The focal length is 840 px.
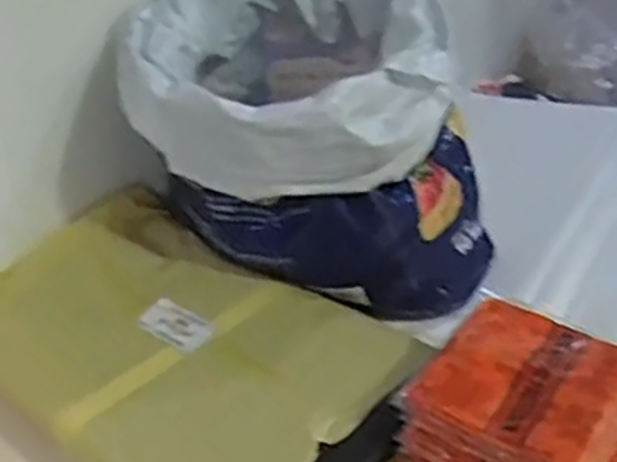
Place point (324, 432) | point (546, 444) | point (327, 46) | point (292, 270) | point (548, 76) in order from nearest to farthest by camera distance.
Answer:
1. point (546, 444)
2. point (324, 432)
3. point (292, 270)
4. point (327, 46)
5. point (548, 76)

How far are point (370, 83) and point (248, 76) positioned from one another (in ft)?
1.065

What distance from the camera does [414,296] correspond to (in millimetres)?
795

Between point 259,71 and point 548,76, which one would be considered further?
point 548,76

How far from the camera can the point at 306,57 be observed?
973mm

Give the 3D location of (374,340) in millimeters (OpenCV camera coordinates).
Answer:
(57, 95, 736)

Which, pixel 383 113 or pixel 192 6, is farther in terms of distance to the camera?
pixel 192 6

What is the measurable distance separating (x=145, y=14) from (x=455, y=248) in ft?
1.250

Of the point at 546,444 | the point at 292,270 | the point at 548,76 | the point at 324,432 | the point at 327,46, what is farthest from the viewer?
the point at 548,76

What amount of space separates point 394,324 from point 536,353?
19.9cm

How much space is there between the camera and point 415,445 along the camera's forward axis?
62.9 cm

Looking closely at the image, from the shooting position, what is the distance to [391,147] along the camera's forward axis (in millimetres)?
665

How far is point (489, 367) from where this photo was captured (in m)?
0.617

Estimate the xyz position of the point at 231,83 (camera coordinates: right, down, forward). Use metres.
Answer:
(-0.091, -0.174, 0.989)

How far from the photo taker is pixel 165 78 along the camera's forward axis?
74.0 cm

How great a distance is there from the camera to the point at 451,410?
59.8cm

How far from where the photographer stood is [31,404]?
2.374ft

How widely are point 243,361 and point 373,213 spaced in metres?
0.170

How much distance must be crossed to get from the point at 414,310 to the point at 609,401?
9.50 inches

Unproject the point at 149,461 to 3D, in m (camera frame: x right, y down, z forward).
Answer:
(-0.122, 0.178, 0.648)

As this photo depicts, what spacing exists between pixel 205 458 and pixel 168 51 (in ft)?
1.226

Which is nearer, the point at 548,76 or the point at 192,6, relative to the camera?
the point at 192,6

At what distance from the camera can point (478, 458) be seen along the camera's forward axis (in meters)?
0.601
